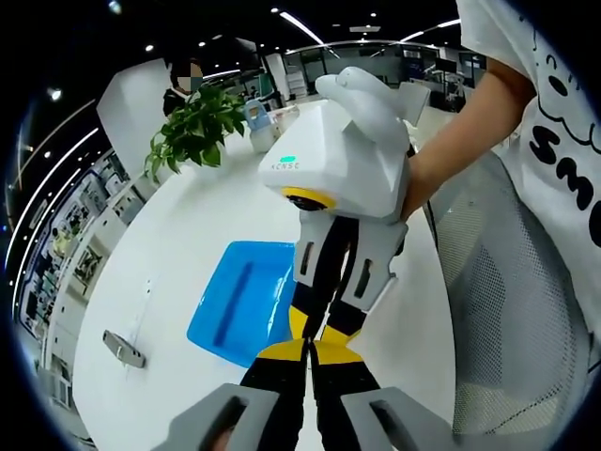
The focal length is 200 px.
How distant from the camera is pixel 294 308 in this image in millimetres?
165

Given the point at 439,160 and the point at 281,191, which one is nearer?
the point at 281,191

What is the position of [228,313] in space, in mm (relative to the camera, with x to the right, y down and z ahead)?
(-124, 110, 269)

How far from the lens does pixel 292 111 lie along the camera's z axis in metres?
0.579

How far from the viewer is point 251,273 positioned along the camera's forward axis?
31.7cm

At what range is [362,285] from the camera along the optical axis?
0.438 feet

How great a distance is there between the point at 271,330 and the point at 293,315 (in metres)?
0.069

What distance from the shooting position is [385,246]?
0.123 meters

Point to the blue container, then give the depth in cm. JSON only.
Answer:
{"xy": [238, 300], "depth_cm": 28.8}

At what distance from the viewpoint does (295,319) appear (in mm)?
162

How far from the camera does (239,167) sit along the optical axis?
25.18 inches

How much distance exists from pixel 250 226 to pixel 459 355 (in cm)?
44.1

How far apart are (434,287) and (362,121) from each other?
246mm

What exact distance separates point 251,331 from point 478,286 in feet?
1.067

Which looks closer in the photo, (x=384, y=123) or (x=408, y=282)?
(x=384, y=123)

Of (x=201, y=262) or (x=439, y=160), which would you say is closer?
(x=439, y=160)

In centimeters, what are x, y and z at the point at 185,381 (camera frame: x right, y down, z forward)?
(-20.1, 22.5, 21.1)

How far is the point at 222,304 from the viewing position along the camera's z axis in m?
0.263
